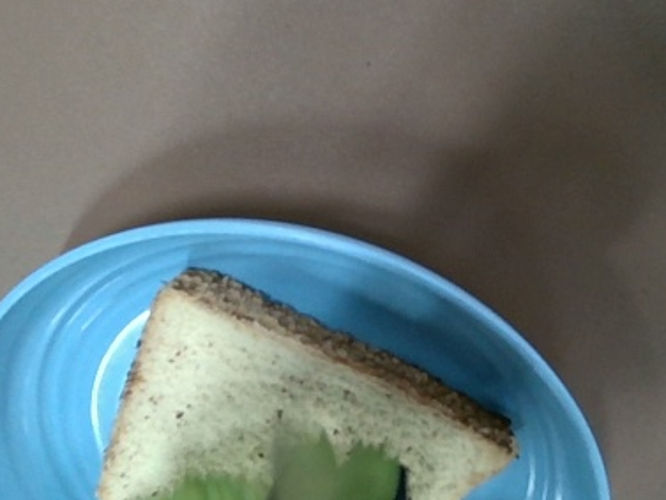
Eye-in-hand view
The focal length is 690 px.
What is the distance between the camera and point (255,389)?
0.192 m.
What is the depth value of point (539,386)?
0.175 m.
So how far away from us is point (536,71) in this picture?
0.158 m.
